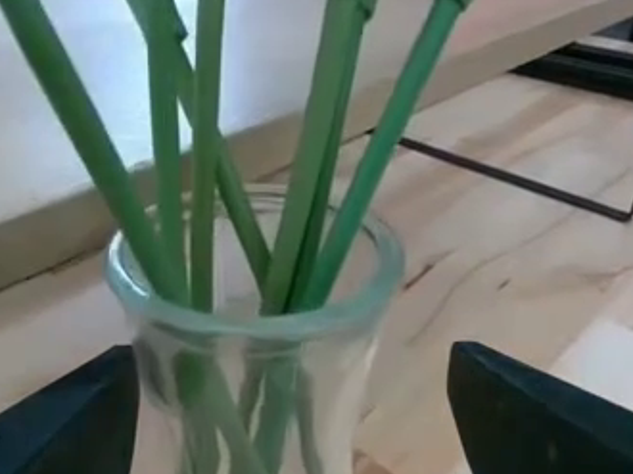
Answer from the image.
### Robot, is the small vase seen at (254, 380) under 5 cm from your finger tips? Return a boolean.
True

